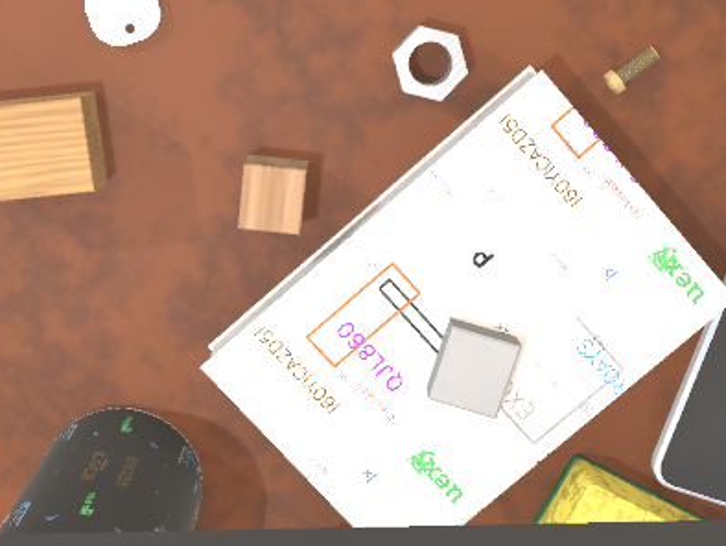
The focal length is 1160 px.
How far away does the nut at pixel [448, 78] sit from the point where this was shot (meters)?
Approximately 0.440 meters
The point at [17, 196] is how far from the camera (meters)?
Approximately 0.435 meters
What's the camera depth reading for the point at [408, 342] (meters)?
Approximately 0.450 meters
Compute the depth of the point at [140, 434] in camera coordinates. Measure in meters.
Approximately 0.458 meters
I need the actual distance from the book at pixel [487, 259] to the block at pixel [472, 367], not the on-screen one. Measure in meters.
Approximately 0.041 meters
Please report the distance between the lens and the book at pixel [487, 259]. Measure in meters.
Approximately 0.443 meters
